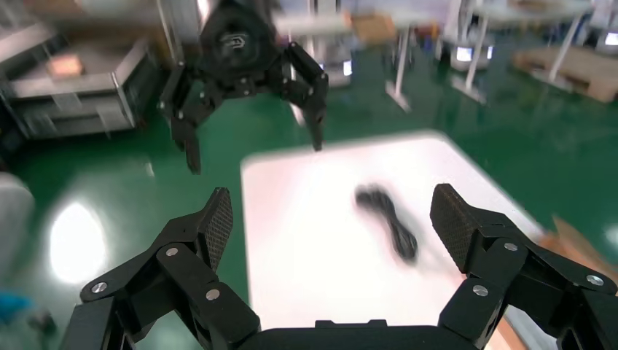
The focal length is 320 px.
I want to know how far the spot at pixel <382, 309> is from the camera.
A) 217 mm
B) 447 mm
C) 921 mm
B
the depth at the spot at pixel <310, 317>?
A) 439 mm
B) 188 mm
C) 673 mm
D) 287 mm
A
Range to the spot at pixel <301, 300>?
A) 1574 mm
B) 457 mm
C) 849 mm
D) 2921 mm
B
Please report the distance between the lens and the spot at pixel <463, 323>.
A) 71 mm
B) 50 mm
A
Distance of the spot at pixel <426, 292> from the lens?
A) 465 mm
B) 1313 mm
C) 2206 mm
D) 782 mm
A
